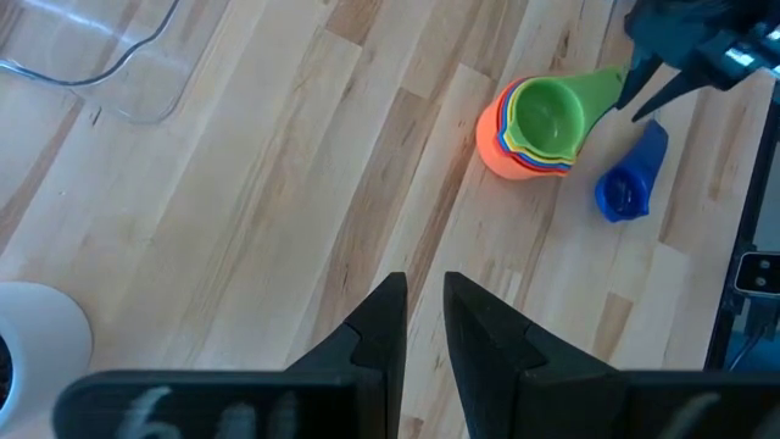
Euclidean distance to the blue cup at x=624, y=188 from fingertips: 0.37 m
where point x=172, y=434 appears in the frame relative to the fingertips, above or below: below
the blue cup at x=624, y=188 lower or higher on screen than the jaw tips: higher
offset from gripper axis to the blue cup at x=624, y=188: right by 0.22 m, down by 0.05 m
